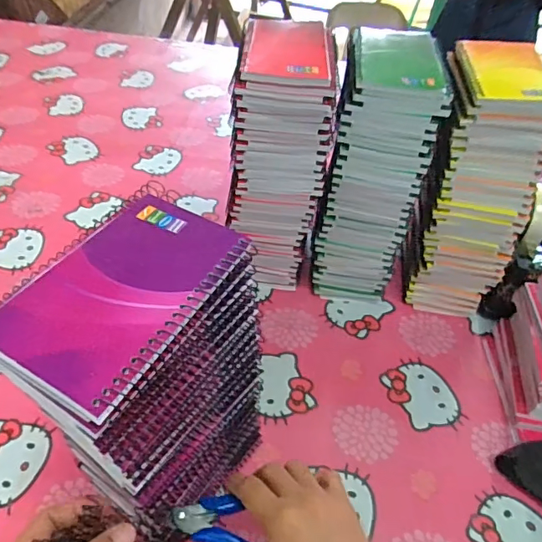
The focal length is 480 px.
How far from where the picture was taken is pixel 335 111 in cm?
45.5

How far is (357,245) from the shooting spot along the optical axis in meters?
0.569

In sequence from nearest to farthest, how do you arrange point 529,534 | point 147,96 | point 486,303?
1. point 529,534
2. point 486,303
3. point 147,96

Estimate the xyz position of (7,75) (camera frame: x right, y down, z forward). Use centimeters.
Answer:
(-53.3, -39.6, 98.0)

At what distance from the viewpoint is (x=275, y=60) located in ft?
1.484

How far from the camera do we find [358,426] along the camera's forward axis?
1.687 feet

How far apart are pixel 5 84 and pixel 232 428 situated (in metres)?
0.891

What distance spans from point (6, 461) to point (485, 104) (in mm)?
560

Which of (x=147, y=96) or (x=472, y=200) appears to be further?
(x=147, y=96)

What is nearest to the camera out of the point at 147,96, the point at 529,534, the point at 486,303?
the point at 529,534

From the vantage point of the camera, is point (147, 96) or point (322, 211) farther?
point (147, 96)

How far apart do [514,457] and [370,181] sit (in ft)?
1.034

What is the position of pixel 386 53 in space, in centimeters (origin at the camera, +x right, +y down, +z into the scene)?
(11.1, -20.9, 46.5)

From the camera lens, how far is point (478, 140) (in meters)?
0.461

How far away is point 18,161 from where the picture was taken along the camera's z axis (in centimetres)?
78.4

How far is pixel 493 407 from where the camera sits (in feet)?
1.772

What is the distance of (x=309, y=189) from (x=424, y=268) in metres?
0.179

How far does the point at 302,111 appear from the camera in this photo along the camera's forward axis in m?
0.451

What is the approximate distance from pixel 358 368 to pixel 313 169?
0.235 meters

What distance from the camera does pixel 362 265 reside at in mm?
593

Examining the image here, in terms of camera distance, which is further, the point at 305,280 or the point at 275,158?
the point at 305,280

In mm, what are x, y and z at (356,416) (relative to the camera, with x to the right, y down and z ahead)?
(93, 157, 522)

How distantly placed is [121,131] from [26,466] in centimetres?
59.7
